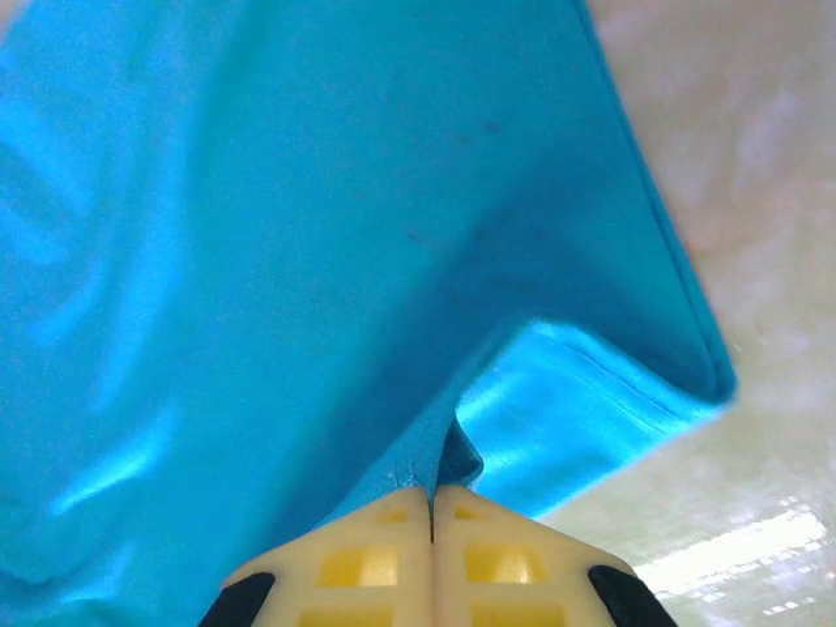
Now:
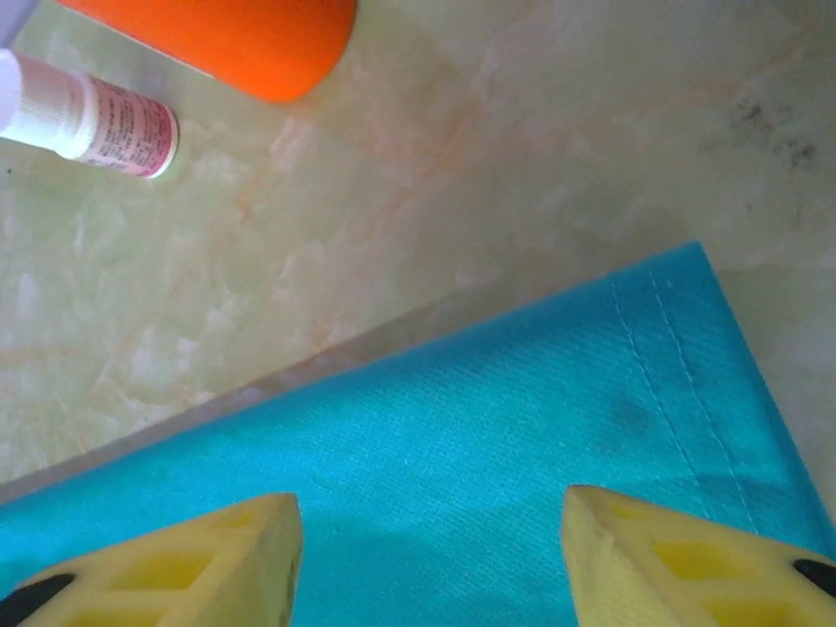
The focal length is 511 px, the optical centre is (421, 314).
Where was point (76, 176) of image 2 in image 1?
out of view
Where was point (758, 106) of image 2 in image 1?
out of view
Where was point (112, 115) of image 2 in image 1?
out of view
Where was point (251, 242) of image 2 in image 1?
out of view
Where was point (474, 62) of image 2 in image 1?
out of view
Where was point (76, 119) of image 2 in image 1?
out of view
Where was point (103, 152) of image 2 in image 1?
out of view
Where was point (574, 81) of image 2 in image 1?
out of view
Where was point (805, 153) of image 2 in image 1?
out of view
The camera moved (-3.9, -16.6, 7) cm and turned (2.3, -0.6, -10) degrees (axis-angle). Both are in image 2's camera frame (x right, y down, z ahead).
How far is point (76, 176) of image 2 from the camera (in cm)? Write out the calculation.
In image 1: out of view, so can't triangulate
Estimated depth ≈ 22.1 cm
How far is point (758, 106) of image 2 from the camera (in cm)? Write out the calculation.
In image 1: out of view, so can't triangulate
Estimated depth ≈ 10.4 cm
